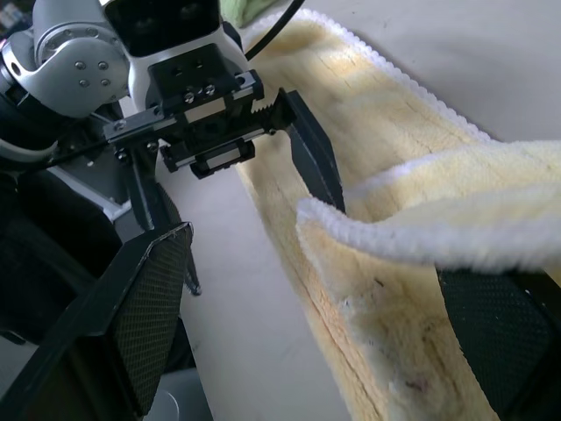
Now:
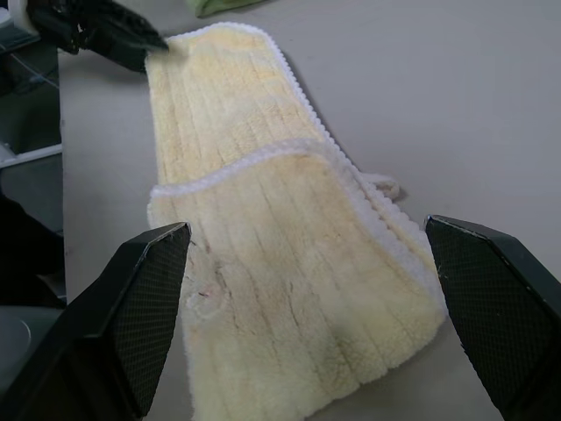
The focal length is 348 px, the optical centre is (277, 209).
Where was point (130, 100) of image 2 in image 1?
hidden
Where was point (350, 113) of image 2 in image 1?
[478, 81]
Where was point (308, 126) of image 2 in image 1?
[428, 120]
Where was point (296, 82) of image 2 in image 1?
[387, 61]
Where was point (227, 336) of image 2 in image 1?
out of view
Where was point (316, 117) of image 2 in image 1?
[432, 101]
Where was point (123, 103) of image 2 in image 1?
hidden
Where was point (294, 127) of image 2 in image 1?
[410, 127]
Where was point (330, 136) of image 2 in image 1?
[464, 122]
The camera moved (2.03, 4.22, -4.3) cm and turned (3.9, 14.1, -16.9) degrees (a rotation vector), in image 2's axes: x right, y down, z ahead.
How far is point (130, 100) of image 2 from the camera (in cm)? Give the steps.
Same point in image 1: hidden, so can't triangulate
Depth by eye: about 31.9 cm
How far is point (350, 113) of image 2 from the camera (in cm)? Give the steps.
Same point in image 1: (478, 81)
Lens distortion: small
With the camera's turn undone = (478, 81) rotated by (-3.9, -14.1, 16.9) degrees = (396, 163)
Disparity in y = 163 - 113 = 50 px
Pixels from centre = 163 - 209 = -46 px
Depth = (focal length * move down - pixels from centre * move ahead) / disparity = (348 * 4.22 - (-46) * (-4.3)) / 50 = (1468.56 - 197.8) / 50 = 1270.76 / 50 = 25.4 cm
